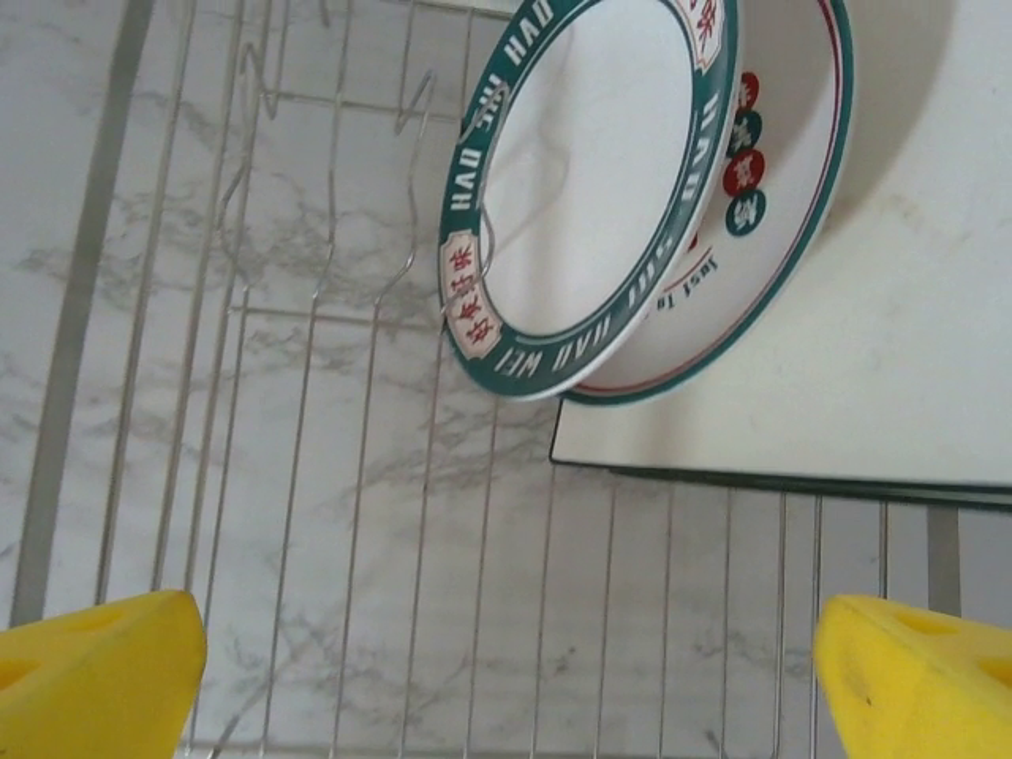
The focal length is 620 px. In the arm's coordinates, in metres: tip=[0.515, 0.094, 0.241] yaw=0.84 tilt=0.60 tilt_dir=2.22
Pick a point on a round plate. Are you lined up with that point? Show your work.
Round plate: pixel (598, 119)
Where the gripper would land if lowered vertically: (453, 527)
Offset right in the image: about 0.048 m
Offset up in the image: about 0.157 m
Image right, in the arm's axes = (cos(yaw), sin(yaw)) = (cos(0.84), sin(0.84)) = (0.667, 0.745)
Image up, in the arm's axes = (-sin(yaw), cos(yaw)) = (-0.745, 0.667)
Move = offset right * image right + offset up * image up = 0.048 * (0.667, 0.745) + 0.157 * (-0.745, 0.667) = (-0.085, 0.140) m
New position = tip + move = (0.515, 0.094) + (-0.085, 0.140) = (0.430, 0.234) m
Length of the move = sqrt((-0.085)^2 + 0.140^2) = 0.164 m
Lined up (within 0.02 m)? 0.164 >= 0.02, so no
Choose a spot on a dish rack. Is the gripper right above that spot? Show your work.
Dish rack: pixel (419, 592)
Where the gripper would land if lowered vertically: (453, 527)
Offset right in the image: about -0.016 m
Offset up in the image: about -0.032 m
Image right, in the arm's axes = (cos(yaw), sin(yaw)) = (cos(0.84), sin(0.84)) = (0.667, 0.745)
Image up, in the arm's axes = (-sin(yaw), cos(yaw)) = (-0.745, 0.667)
Move = offset right * image right + offset up * image up = -0.016 * (0.667, 0.745) + (-0.032) * (-0.745, 0.667) = (0.013, -0.033) m
New position = tip + move = (0.515, 0.094) + (0.013, -0.033) = (0.528, 0.061) m
Length of the move = sqrt(0.013^2 + (-0.033)^2) = 0.035 m
Lined up (within 0.02 m)? 0.035 >= 0.02, so no
